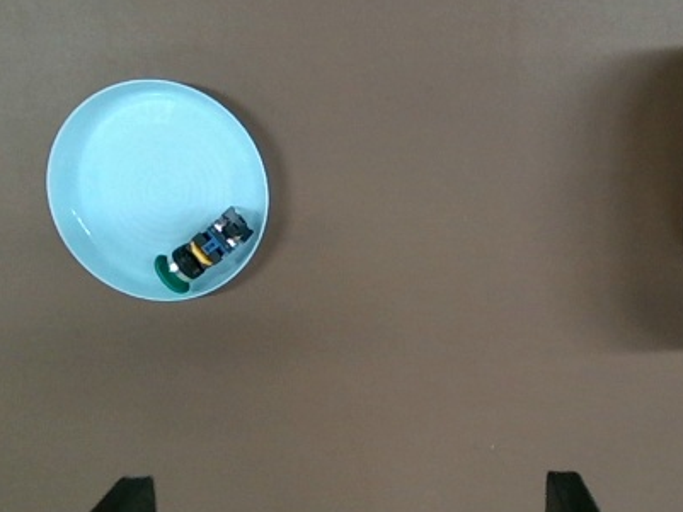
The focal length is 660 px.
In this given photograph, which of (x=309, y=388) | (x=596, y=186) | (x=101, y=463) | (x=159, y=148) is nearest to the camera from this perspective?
(x=596, y=186)

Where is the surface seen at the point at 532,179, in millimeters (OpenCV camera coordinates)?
(158, -64, 534)

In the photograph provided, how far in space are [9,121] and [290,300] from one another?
28.1cm

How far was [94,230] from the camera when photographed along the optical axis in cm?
59.1

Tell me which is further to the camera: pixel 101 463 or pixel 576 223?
pixel 101 463

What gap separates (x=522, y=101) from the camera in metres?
0.520

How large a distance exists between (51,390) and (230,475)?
183 mm

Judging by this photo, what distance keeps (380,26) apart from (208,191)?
0.198m

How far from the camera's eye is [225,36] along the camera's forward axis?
537 mm

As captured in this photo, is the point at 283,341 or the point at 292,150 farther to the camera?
the point at 283,341

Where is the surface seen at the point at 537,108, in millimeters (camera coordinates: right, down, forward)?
(159, -120, 520)

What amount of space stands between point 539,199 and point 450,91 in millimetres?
116

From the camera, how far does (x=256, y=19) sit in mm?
531

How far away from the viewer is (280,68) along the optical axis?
21.17 inches

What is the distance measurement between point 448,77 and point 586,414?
32.0cm

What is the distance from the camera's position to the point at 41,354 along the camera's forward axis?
0.627 m

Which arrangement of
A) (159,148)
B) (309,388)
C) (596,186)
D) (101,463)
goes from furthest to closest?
1. (101,463)
2. (309,388)
3. (159,148)
4. (596,186)

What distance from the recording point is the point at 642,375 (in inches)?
22.18

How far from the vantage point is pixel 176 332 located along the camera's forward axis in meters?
0.606

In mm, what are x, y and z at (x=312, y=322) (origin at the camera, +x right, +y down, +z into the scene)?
(-24, 58, 588)

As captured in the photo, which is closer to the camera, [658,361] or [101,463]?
[658,361]

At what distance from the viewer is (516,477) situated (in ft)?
1.971

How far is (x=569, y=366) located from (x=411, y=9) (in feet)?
1.090
